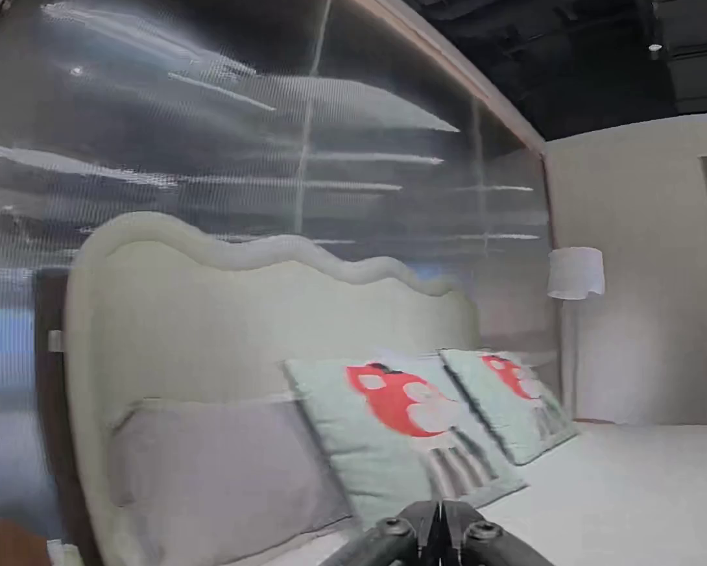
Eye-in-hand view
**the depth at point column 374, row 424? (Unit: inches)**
Roughly 24.1 inches

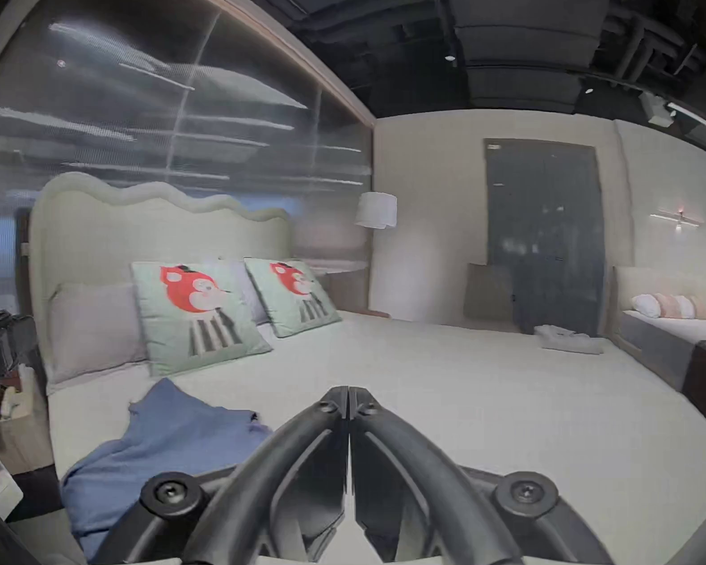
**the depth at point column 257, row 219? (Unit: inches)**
Roughly 57.1 inches

